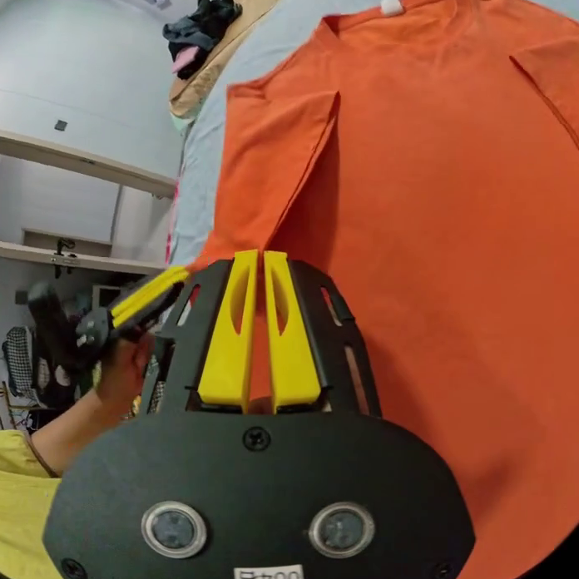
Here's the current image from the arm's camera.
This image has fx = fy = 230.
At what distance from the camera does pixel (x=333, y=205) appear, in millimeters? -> Approx. 250 mm
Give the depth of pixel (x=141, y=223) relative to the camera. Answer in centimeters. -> Approx. 298.9 cm
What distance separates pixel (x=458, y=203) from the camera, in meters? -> Approx. 0.174 m
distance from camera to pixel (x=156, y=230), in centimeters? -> Approx. 270.0 cm
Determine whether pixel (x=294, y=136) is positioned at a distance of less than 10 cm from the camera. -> No
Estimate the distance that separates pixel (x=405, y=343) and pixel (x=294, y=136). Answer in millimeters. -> Approx. 285 mm
